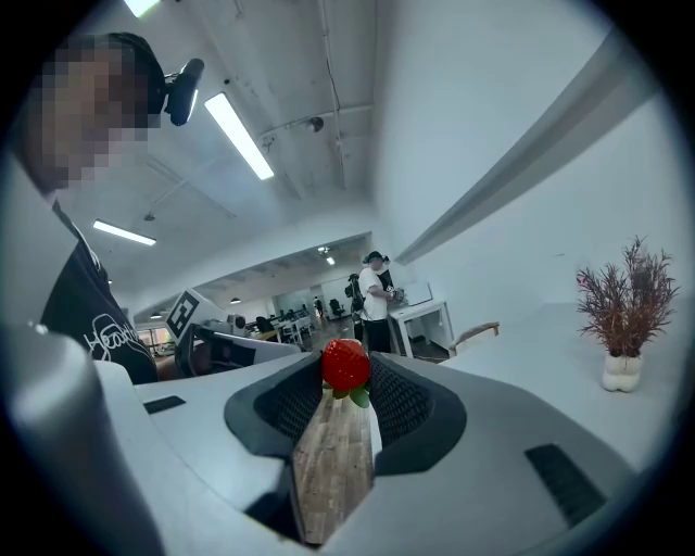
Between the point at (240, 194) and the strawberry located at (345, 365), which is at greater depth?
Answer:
The point at (240, 194).
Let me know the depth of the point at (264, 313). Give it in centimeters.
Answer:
447.2 cm.
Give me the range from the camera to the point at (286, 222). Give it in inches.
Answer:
115.5 in.
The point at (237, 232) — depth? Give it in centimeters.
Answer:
296.9 cm.
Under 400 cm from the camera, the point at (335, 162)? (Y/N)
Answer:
Y.
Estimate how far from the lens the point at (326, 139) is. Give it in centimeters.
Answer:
187.5 cm.
